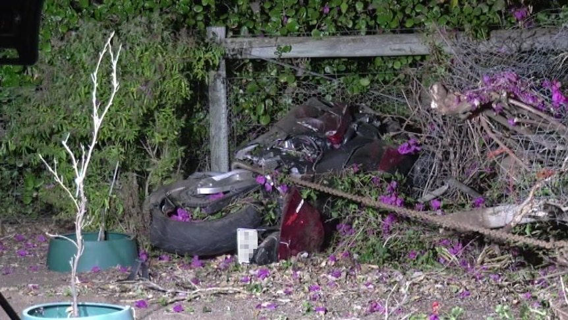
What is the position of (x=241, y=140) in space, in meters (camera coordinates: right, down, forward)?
(-0.40, -0.18, 8.30)

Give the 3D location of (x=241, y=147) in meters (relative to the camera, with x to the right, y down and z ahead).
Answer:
(-0.36, -0.11, 7.61)

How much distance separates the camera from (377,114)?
25.5 feet

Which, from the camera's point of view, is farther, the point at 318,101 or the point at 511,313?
the point at 318,101

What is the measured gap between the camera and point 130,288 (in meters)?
5.96

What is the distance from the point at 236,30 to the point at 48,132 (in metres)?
2.07

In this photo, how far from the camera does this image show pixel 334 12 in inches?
324

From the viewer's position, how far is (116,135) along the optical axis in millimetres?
7168

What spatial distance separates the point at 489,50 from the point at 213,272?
2.59m

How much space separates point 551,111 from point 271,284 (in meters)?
2.16

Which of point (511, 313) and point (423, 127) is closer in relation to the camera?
point (511, 313)

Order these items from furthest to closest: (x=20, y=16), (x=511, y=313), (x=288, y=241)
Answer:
1. (x=288, y=241)
2. (x=511, y=313)
3. (x=20, y=16)

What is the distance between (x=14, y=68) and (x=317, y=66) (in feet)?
9.12

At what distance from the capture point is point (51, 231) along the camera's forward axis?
7996 mm

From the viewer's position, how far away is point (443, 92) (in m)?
5.41

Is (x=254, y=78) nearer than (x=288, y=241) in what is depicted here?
No

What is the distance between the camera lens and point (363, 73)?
8289 millimetres

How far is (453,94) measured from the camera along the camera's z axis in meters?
5.43

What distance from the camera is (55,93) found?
24.2 ft

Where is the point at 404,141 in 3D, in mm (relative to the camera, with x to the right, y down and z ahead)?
(973, -148, 7160)

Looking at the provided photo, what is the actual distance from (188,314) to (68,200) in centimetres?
256

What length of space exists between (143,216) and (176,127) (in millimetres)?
788

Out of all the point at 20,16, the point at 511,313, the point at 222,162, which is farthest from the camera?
the point at 222,162
